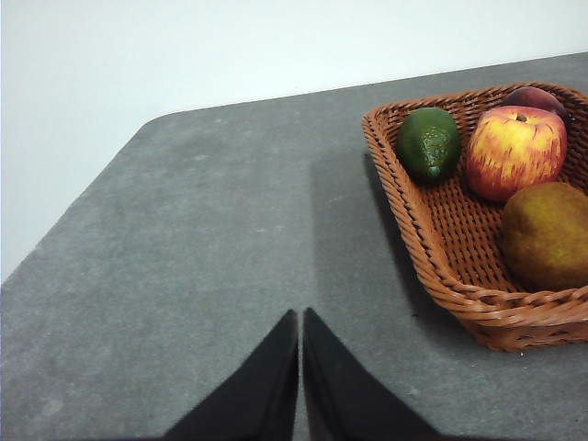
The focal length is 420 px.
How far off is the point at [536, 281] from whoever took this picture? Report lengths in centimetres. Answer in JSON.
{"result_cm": 24.7}
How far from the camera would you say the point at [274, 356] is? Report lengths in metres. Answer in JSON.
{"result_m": 0.093}
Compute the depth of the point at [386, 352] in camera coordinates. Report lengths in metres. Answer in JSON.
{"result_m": 0.248}
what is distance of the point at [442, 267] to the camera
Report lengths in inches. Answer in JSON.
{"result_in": 8.3}
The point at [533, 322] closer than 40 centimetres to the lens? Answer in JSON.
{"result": true}
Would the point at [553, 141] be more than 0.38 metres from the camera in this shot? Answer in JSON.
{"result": false}
